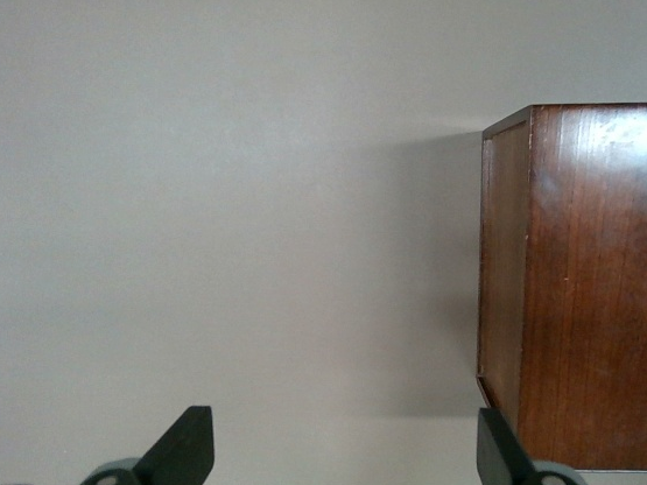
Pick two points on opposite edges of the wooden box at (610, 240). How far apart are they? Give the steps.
Actual size ≈ 33.8 cm
Endpoints: (610, 105), (610, 468)
Apparent size = 468 - 105 = 363 px
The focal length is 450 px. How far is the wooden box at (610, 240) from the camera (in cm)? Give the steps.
Depth = focal length × actual size / apparent size = 450 × 33.8 / 363 = 41.9 cm
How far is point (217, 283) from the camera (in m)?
0.641
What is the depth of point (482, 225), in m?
0.599
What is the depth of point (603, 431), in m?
0.428
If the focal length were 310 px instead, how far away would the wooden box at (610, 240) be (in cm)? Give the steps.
Depth = focal length × actual size / apparent size = 310 × 33.8 / 363 = 28.9 cm
